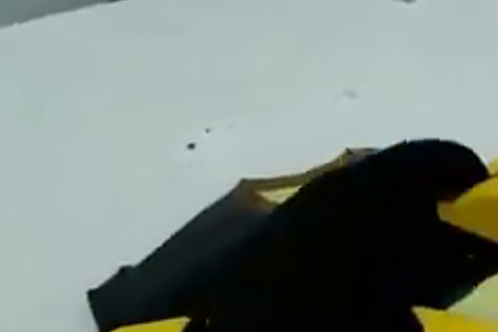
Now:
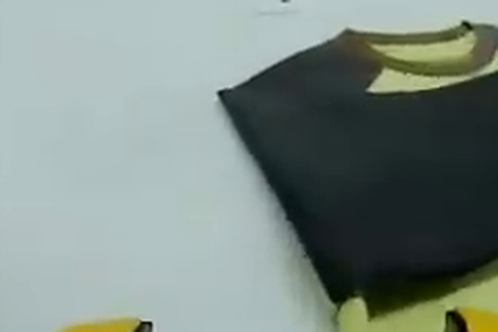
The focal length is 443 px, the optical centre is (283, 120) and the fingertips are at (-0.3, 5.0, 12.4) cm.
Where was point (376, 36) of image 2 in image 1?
[269, 181]
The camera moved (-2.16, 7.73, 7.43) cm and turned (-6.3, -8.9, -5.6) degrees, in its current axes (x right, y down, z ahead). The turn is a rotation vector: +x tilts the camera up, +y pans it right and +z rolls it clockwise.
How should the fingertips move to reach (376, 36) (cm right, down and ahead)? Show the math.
Match in image 1: (269, 181)
Lens distortion: small
With the camera's turn undone = (269, 181) rotated by (6.3, 8.9, 5.6) degrees = (334, 134)
Shift in y = 134 − 36 = 98 px
Pixels from centre = 134 − 120 = 14 px
Depth = (focal length × move down − pixels from centre × move ahead) / shift = (443 × 7.73 − 14 × 7.43) / 98 = (3424.39 − 104.02) / 98 = 3320.37 / 98 = 33.9 cm
Right of the camera ≈ 7.3 cm
Down from the camera ≈ -6.6 cm
From the fingertips = (right, down, depth) − fingertips = (7.3, -6.6, 33.9) − (-0.3, 5.0, 12.4) = (7.6, -11.6, 21.5) cm
Would closing now pinch that exact spot? no
